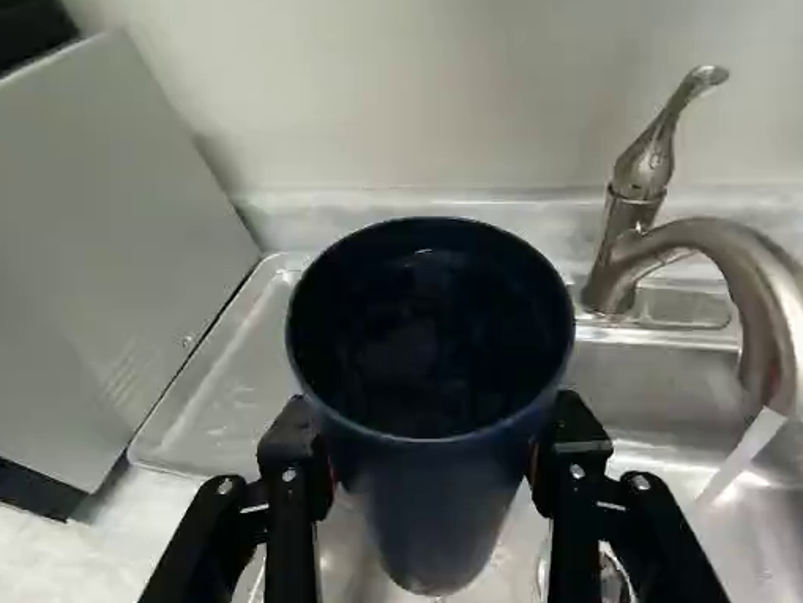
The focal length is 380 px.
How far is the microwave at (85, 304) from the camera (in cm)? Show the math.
Physical size ~ 45.1 cm
Edges: (85, 38), (85, 513)
Apparent size = 513 - 38 = 475 px
Distance from the camera = focal length * physical size / apparent size = 380 * 45.1 / 475 = 36.1 cm
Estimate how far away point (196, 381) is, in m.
0.447
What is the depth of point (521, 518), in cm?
49.8
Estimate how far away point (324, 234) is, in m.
0.556
